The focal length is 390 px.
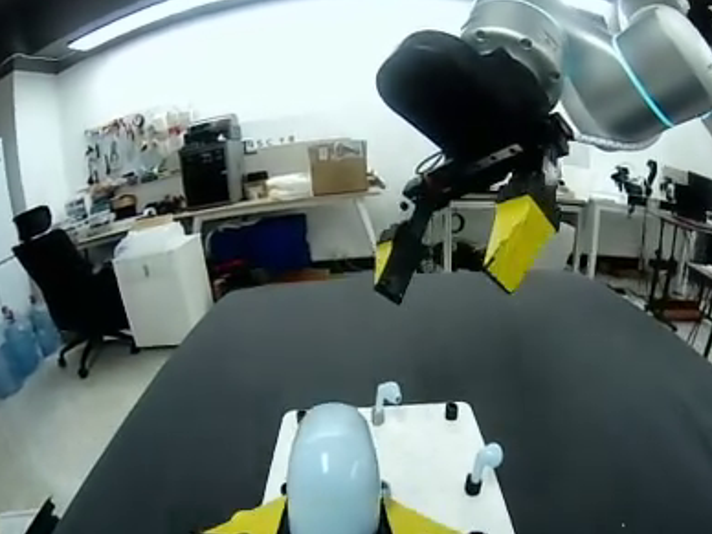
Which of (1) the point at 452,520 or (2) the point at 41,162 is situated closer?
(1) the point at 452,520

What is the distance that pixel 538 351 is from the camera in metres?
0.40

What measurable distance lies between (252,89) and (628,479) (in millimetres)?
3194

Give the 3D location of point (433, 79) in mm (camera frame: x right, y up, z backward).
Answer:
(47, 116, -214)

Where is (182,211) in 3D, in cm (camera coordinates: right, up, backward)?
(-121.9, 44.1, -257.1)

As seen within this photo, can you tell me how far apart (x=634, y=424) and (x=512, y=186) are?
0.26 m

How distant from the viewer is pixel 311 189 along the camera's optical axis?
247.5 cm

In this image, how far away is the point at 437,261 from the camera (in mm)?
2708

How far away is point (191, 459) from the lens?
26.4 centimetres

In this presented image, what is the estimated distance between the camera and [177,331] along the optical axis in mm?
2124

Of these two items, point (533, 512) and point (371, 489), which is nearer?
point (371, 489)

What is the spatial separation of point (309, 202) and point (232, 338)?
199.3cm

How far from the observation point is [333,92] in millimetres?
2790

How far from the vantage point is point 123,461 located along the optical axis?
26.0cm

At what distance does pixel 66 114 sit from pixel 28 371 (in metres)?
2.42

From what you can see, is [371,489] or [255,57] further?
[255,57]

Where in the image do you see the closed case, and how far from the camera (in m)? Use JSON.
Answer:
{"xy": [334, 489], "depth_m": 0.074}

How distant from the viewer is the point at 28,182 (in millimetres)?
2408
